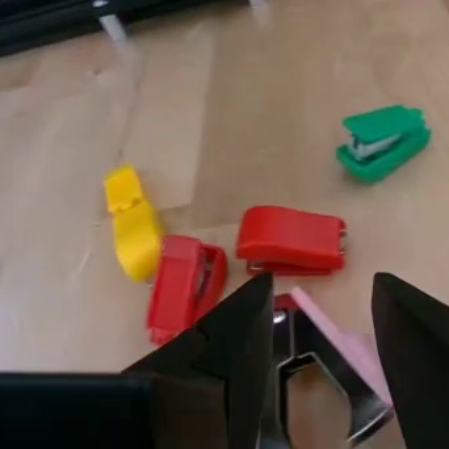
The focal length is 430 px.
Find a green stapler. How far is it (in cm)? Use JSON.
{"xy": [385, 142], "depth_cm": 17.0}
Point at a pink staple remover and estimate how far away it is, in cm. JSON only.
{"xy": [326, 334], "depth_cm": 13.4}
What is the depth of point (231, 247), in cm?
17.7
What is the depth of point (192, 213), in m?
0.193
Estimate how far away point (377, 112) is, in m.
0.173
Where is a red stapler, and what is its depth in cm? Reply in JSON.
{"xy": [292, 239], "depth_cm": 14.9}
